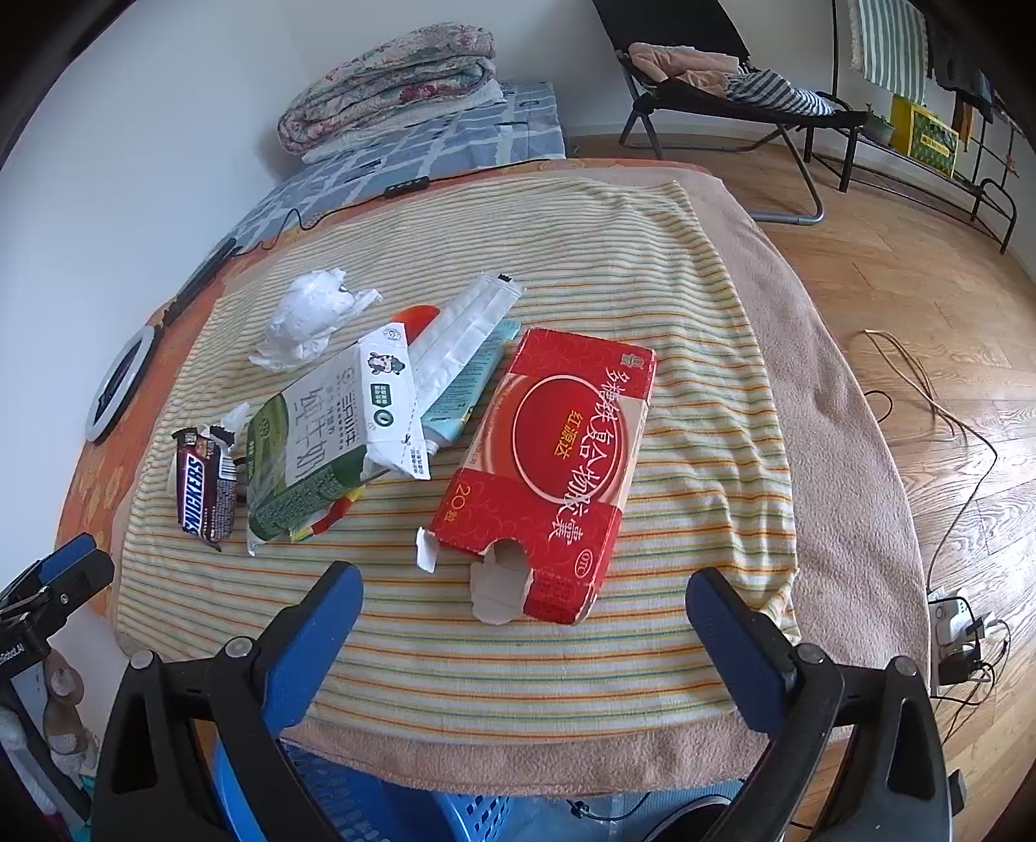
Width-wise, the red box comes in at 3.1 in.
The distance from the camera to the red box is 7.1 in.
